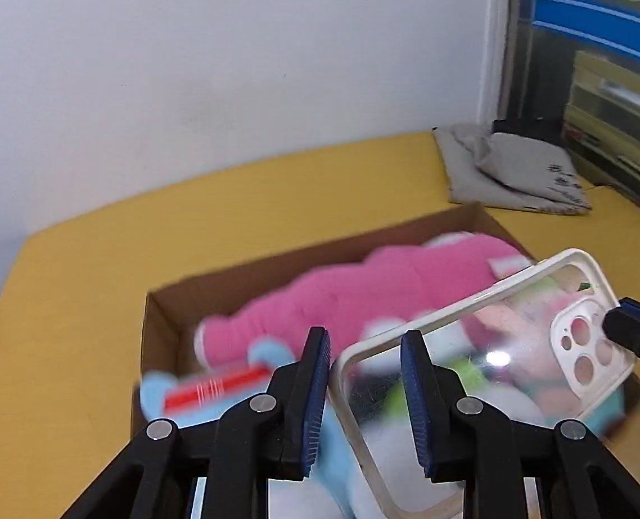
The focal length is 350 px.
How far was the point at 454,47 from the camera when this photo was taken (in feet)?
2.34

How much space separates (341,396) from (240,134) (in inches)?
28.00

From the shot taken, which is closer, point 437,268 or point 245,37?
point 437,268

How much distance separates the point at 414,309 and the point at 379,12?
2.216 feet

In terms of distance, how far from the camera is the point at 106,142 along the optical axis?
0.62 m

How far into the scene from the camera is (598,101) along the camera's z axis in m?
0.57

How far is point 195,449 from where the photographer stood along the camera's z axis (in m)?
0.07

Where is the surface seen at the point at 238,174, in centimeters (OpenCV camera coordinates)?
(-18.1, -18.3, 73.1)

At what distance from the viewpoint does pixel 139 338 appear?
418mm

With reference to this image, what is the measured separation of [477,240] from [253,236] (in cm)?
35.9

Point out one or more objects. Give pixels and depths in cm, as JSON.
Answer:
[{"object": "grey folded cloth", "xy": [515, 176], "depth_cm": 57.1}, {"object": "yellow wooden table", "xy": [76, 310], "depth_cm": 46.4}, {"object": "open cardboard box", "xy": [166, 310], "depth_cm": 38.5}, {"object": "pink plush", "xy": [369, 288], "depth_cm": 30.6}]

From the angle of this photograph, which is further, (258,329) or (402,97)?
(402,97)

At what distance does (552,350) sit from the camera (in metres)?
0.14

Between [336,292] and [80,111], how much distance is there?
2.234ft

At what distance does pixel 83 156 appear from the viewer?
0.62m

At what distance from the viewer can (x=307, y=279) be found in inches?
12.80

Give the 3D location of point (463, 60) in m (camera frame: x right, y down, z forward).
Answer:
(0.366, -0.530, 0.745)

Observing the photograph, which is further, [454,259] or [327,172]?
[327,172]
